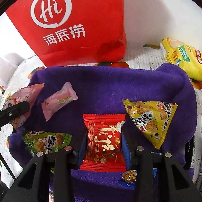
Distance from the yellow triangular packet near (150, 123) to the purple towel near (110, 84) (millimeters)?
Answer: 95 millimeters.
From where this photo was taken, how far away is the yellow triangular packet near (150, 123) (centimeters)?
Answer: 9.5 centimeters.
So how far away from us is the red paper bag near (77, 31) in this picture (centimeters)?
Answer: 13.2 centimeters.
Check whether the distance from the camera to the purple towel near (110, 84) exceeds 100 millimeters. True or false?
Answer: True.
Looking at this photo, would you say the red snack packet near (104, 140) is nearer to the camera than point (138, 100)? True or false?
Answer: True.
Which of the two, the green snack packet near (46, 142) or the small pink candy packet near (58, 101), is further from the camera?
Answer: The small pink candy packet.
